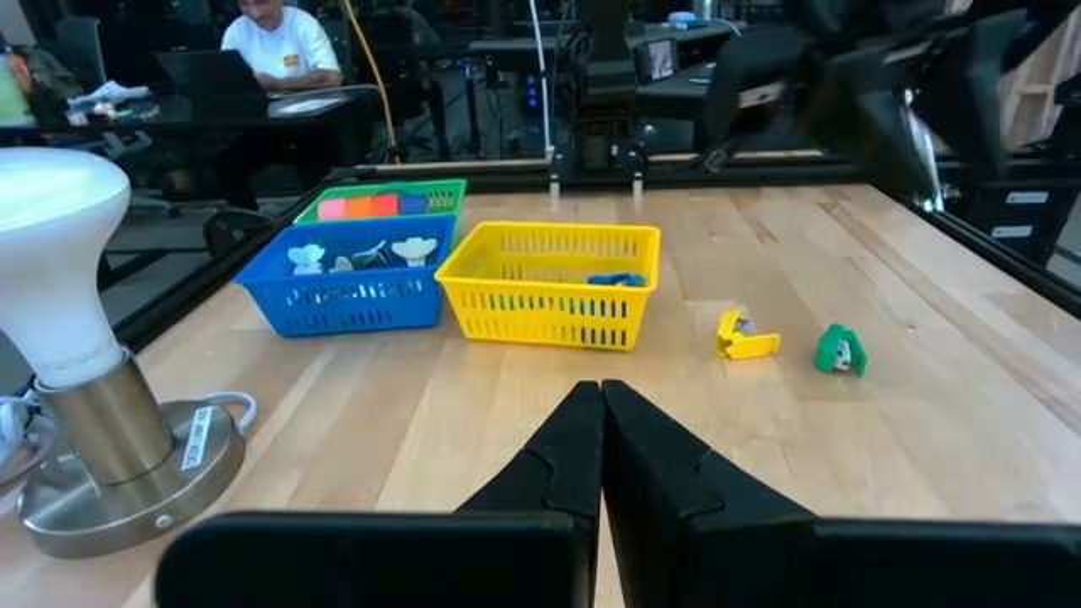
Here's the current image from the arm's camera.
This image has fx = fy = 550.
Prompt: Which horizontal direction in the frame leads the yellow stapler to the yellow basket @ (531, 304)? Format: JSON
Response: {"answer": "left"}

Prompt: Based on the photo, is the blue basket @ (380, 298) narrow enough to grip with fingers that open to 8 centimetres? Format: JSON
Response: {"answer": false}

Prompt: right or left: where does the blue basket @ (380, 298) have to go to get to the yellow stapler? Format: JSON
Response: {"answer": "right"}

